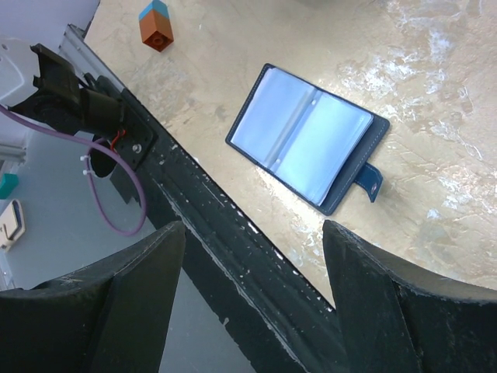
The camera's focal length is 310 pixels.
Want to know: the card holder @ (268, 149) or the small orange-and-blue brick @ (156, 29), nearer the gripper tips? The card holder
